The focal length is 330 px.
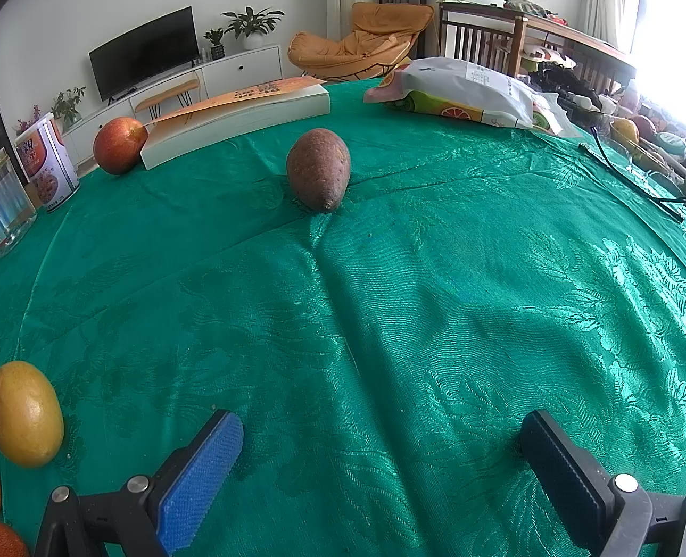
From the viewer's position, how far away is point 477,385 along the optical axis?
0.368ft

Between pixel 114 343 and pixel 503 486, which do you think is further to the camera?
pixel 114 343

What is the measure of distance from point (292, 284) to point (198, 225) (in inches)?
3.71

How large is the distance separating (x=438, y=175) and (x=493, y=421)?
16.9 centimetres

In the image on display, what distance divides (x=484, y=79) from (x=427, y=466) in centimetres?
34.6

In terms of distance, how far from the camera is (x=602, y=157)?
9.86 inches

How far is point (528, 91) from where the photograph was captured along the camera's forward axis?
28.7 cm

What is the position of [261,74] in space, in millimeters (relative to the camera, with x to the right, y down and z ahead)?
(-670, -1604, 2154)

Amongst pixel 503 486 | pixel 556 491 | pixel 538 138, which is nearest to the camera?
pixel 556 491

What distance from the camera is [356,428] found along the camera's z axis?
0.351 ft

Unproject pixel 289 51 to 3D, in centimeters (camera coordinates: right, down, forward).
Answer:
(-33.8, -130.2, 153.1)

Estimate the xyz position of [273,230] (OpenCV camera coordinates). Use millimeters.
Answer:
(-40, -29, 187)

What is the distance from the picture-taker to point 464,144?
253 millimetres

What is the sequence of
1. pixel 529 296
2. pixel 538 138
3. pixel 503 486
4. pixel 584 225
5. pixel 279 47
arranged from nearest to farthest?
pixel 503 486, pixel 529 296, pixel 584 225, pixel 538 138, pixel 279 47

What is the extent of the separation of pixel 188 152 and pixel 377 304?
0.28m

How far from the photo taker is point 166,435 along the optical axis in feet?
0.36

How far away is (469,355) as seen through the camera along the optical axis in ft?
0.40

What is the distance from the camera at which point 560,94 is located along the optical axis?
472 mm

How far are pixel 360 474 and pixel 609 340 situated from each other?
0.424 ft

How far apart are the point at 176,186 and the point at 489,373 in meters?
0.27

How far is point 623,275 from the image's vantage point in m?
0.14

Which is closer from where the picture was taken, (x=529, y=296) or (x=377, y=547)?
(x=377, y=547)

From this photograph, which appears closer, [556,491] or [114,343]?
[556,491]
